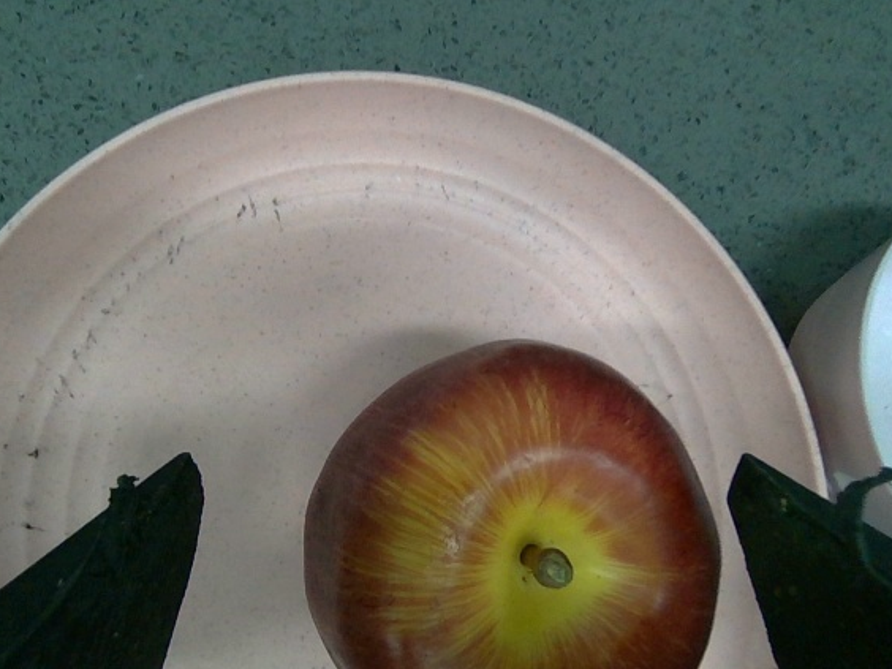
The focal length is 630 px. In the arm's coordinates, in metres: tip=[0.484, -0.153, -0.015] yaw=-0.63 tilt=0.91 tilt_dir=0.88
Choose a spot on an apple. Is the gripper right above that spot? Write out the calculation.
Apple: pixel (514, 543)
Going straight down, the gripper lands at: (462, 476)
Offset right in the picture ≈ 0.008 m
Offset up in the picture ≈ -0.010 m
Picture right, in the arm's axes = (cos(yaw), sin(yaw)) = (cos(-0.63), sin(-0.63)) = (0.808, -0.589)
Picture up, in the arm's axes = (-sin(yaw), cos(yaw)) = (0.589, 0.808)
Move = offset right × picture right + offset up × picture up = 0.008 × (0.808, -0.589) + (-0.010) × (0.589, 0.808) = (0.001, -0.013) m
Goal = tip + move = (0.484, -0.153) + (0.001, -0.013) = (0.485, -0.166) m
Distance to move = √(0.001² + (-0.013)²) = 0.013 m
Lined up (within 0.02 m)? 0.013 < 0.02, so yes
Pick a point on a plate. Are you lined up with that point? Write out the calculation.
Plate: pixel (285, 242)
Going straight down, the gripper lands at: (462, 476)
Offset right in the picture ≈ -0.037 m
Offset up in the picture ≈ 0.077 m
Picture right, in the arm's axes = (cos(yaw), sin(yaw)) = (cos(-0.63), sin(-0.63)) = (0.808, -0.589)
Picture up, in the arm's axes = (-sin(yaw), cos(yaw)) = (0.589, 0.808)
Move = offset right × picture right + offset up × picture up = -0.037 × (0.808, -0.589) + 0.077 × (0.589, 0.808) = (0.015, 0.084) m
Goal = tip + move = (0.484, -0.153) + (0.015, 0.084) = (0.499, -0.069) m
Distance to move = √(0.015² + 0.084²) = 0.085 m
Lined up (within 0.02 m)? 0.085 ≥ 0.02, so no
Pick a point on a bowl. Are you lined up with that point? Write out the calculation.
Bowl: pixel (848, 345)
Going straight down, the gripper lands at: (462, 476)
Offset right in the picture ≈ 0.105 m
Offset up in the picture ≈ 0.043 m
Picture right, in the arm's axes = (cos(yaw), sin(yaw)) = (cos(-0.63), sin(-0.63)) = (0.808, -0.589)
Picture up, in the arm's axes = (-sin(yaw), cos(yaw)) = (0.589, 0.808)
Move = offset right × picture right + offset up × picture up = 0.105 × (0.808, -0.589) + 0.043 × (0.589, 0.808) = (0.110, -0.027) m
Goal = tip + move = (0.484, -0.153) + (0.110, -0.027) = (0.594, -0.180) m
Distance to move = √(0.110² + (-0.027)²) = 0.113 m
Lined up (within 0.02 m)? 0.113 ≥ 0.02, so no
